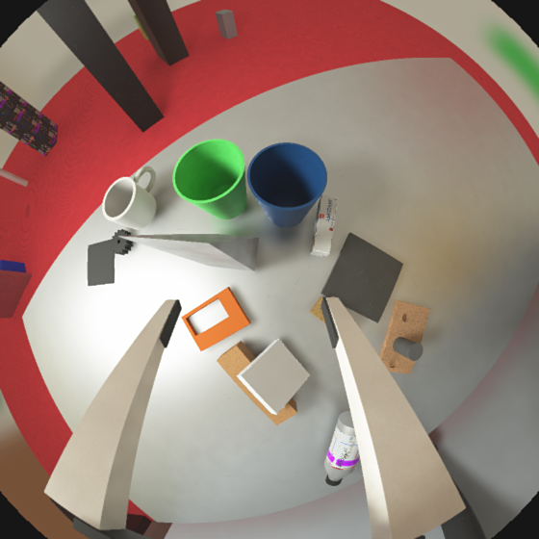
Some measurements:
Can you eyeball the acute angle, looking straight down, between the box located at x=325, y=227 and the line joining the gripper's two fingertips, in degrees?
77
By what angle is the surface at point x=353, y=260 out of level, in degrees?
0
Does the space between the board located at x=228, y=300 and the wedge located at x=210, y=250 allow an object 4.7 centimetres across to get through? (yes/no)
no
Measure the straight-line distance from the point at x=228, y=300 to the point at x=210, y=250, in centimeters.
16.9
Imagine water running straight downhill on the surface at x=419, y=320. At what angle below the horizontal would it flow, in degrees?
0
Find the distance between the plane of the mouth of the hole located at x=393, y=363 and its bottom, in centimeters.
0.5
